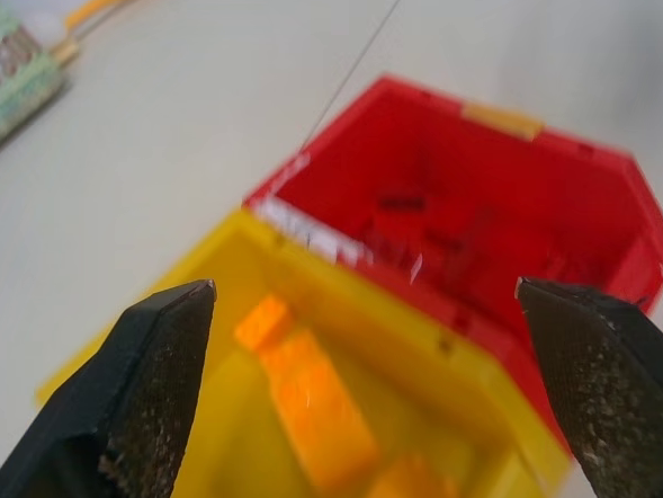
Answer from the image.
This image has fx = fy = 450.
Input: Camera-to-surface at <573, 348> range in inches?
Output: 3.1
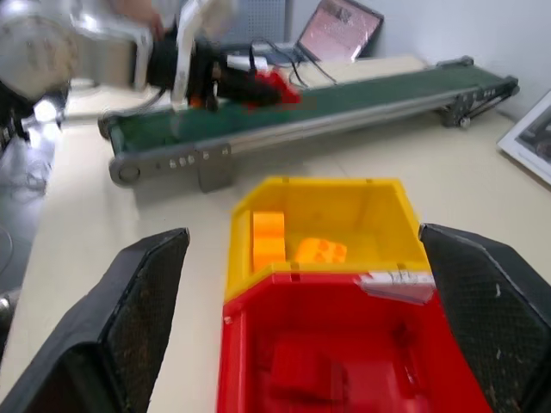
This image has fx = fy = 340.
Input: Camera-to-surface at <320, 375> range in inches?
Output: 9.6
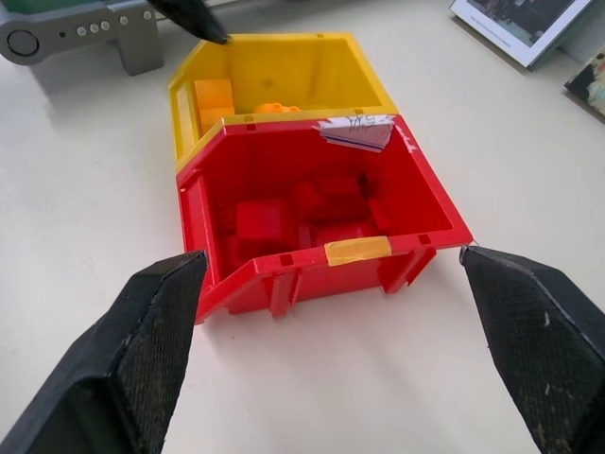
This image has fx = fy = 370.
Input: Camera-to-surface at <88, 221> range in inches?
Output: 11.7
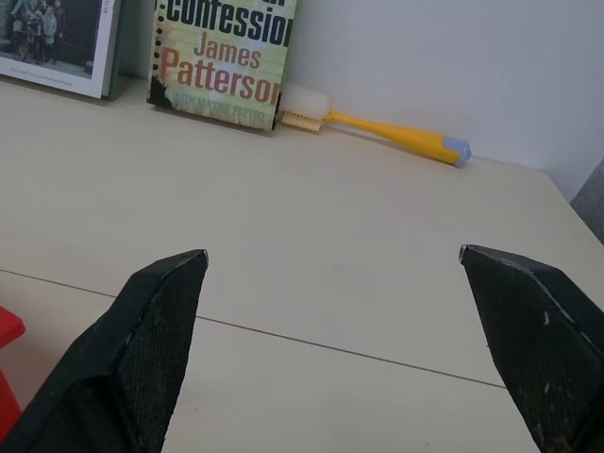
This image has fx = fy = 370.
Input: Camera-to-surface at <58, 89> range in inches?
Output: 19.8
